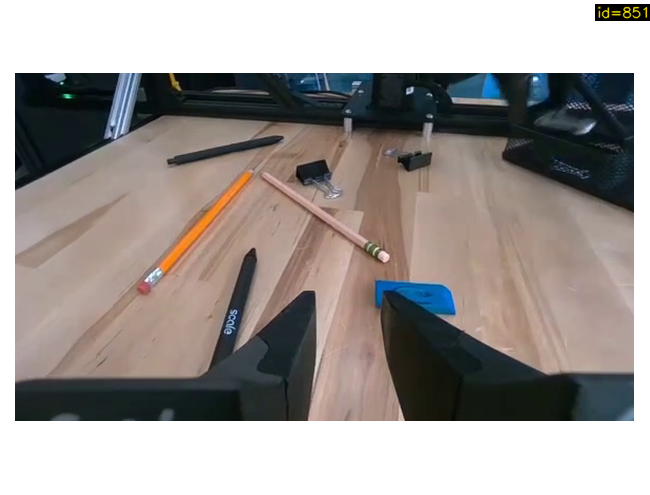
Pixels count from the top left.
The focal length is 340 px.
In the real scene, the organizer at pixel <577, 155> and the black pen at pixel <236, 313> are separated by 35.0 centimetres, point to point.
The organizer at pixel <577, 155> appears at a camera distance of 33.1 centimetres.
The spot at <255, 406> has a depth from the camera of 4.0 centimetres.
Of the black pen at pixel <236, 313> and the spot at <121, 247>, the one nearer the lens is the black pen at pixel <236, 313>.
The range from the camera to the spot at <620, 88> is 32.3 centimetres.
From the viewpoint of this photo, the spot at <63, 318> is 21.1 centimetres away.
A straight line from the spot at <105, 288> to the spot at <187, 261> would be 5.6 centimetres long.
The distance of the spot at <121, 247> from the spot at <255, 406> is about 27.5 centimetres.
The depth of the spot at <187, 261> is 25.3 centimetres.
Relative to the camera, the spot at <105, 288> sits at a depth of 23.2 centimetres.
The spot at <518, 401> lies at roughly 4.4 centimetres from the camera.
